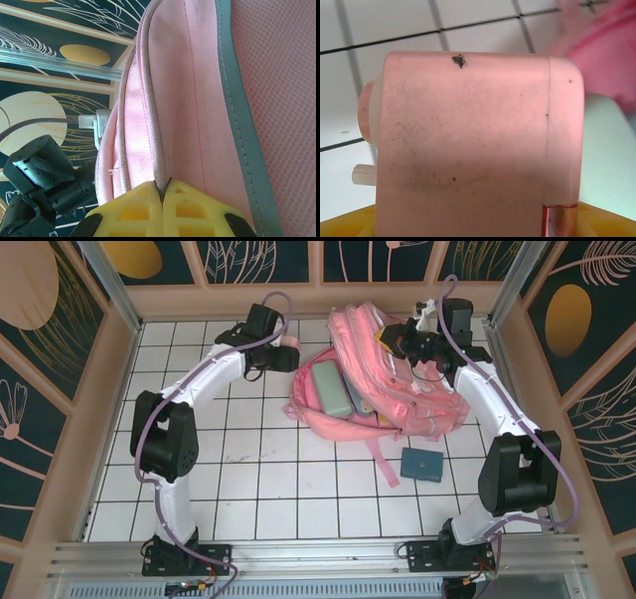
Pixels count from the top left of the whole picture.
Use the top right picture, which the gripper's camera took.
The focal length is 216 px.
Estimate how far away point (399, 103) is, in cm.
6.4
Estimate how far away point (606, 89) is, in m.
0.257
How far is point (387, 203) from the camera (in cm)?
6.3
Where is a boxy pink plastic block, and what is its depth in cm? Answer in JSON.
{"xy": [471, 152], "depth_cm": 6.4}
